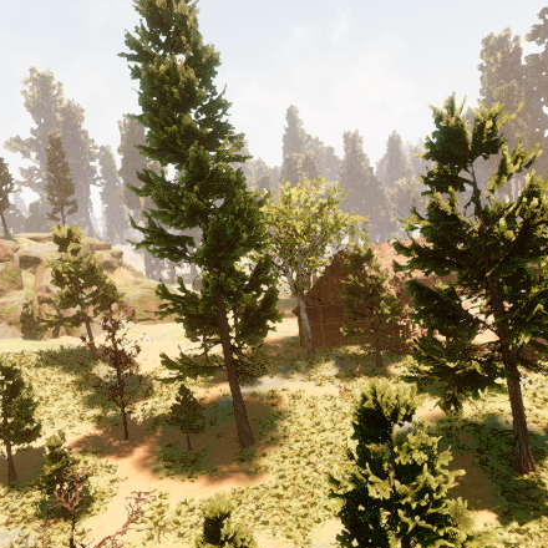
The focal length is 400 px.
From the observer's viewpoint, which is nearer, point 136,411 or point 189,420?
point 189,420

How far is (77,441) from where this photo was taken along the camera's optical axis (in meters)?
23.8

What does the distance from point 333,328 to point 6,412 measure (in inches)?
943

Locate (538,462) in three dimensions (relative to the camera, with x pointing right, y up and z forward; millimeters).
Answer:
(10287, -7330, 15282)

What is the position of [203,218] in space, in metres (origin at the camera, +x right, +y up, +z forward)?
(-3.64, 2.87, 20.79)

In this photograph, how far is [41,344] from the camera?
36056 millimetres

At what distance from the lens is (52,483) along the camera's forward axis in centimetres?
1691

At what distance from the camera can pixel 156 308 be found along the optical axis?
49423mm

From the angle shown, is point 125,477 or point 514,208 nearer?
point 514,208

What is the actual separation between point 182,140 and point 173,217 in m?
3.76

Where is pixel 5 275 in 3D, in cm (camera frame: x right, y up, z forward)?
(-2721, -21, 4084)

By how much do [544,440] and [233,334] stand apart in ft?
106

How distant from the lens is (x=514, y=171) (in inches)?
506

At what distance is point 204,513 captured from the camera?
994 centimetres

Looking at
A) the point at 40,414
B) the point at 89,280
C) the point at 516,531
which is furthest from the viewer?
the point at 89,280

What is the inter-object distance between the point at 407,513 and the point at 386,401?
6.50ft

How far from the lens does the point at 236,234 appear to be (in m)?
19.2

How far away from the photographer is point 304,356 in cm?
3302

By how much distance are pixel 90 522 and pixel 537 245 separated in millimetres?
20230

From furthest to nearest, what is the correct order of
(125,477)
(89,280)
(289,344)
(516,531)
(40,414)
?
(289,344) → (89,280) → (40,414) → (125,477) → (516,531)

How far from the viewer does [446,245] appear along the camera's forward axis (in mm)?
15216

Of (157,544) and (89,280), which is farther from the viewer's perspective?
(89,280)

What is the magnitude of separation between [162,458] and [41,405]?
11.1 meters
